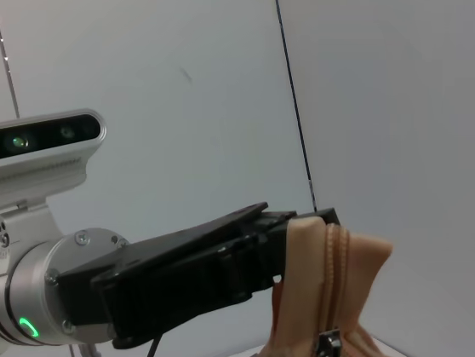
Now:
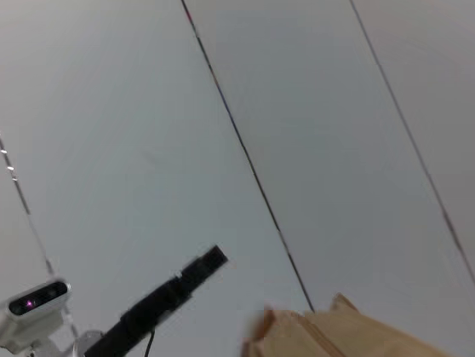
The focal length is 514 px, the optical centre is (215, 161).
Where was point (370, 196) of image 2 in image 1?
[443, 168]
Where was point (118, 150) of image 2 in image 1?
[139, 50]
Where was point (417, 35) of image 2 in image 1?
out of view
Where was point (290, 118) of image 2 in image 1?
[360, 47]
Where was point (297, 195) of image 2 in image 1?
[346, 147]
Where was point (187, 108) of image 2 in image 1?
[233, 14]
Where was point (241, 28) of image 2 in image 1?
out of view
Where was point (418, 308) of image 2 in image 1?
[469, 316]
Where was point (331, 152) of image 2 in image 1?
[404, 101]
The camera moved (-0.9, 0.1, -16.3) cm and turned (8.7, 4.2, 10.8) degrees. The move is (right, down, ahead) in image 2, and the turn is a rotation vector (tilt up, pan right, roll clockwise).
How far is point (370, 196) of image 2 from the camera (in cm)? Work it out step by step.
In image 1: (443, 168)
Lens distortion: small
Corrected for the turn = (443, 168) rotated by (-8.7, -4.2, -10.8) degrees = (405, 206)
Disparity in x = 405 − 370 = 35 px
Pixels from centre = 405 − 215 = 190 px
Depth = (focal length × move right − pixels from centre × move ahead) / disparity = (514 × (-0.9) − 190 × (-16.3)) / 35 = (-462.6 − (-3097)) / 35 = 2634.4 / 35 = 75.3 cm
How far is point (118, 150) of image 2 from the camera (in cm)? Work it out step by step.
In image 1: (139, 50)
Lens distortion: small
Corrected for the turn = (139, 50) rotated by (-8.7, -4.2, -10.8) degrees = (90, 148)
Disparity in x = 90 − 118 = -28 px
Pixels from centre = 90 − 215 = -125 px
Depth = (focal length × move right − pixels from centre × move ahead) / disparity = (514 × (-0.9) − (-125) × (-16.3)) / (-28) = (-462.6 − 2037.5) / (-28) = -2500.1 / (-28) = 89.3 cm
